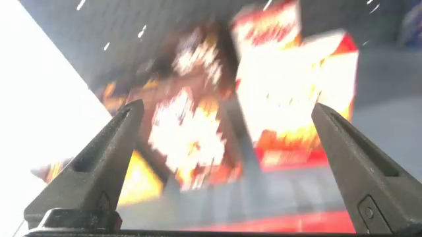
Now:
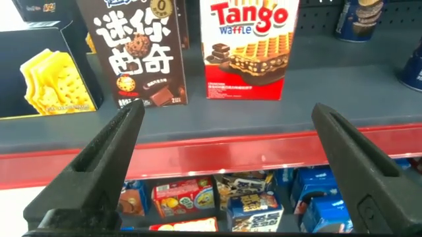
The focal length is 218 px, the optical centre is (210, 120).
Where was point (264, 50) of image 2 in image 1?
hidden
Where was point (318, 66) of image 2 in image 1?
[385, 100]
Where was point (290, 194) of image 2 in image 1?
hidden
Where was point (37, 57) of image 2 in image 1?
hidden
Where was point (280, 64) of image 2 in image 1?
hidden
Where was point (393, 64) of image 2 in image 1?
out of view
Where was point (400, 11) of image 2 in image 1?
out of view
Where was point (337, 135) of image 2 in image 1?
on the gripper
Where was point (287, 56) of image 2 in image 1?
hidden
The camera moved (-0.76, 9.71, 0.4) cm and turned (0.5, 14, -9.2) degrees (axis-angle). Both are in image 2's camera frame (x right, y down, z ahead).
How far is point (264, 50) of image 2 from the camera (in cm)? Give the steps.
Same point in image 1: hidden, so can't triangulate
Depth ≈ 24.2 cm
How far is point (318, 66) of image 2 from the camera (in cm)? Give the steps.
Same point in image 1: (385, 100)
Lens distortion: small
Without the rotation = (385, 100) rotated by (-0.5, -14, 9.2) degrees = (311, 125)
Shift in y = 125 − 66 = 59 px
Pixels from centre = 125 − 120 = 5 px
Depth = (focal length × move down − pixels from centre × move ahead) ÷ shift = (218 × 9.71 − 5 × 0.4) ÷ 59 = (2116.78 − 2) ÷ 59 = 2114.78 ÷ 59 = 35.8 cm
